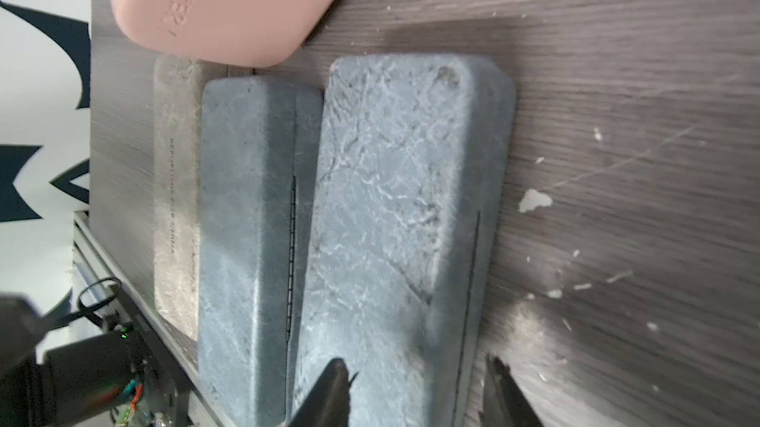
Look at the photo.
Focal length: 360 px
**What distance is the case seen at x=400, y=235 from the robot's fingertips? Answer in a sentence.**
It's 0.036 m.

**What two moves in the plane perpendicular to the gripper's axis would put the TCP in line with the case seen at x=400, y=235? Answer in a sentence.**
The gripper should go 0.008 m left and 0.021 m up.

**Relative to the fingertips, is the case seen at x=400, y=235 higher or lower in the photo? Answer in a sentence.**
In the photo, the case seen at x=400, y=235 appears higher than the fingertips.

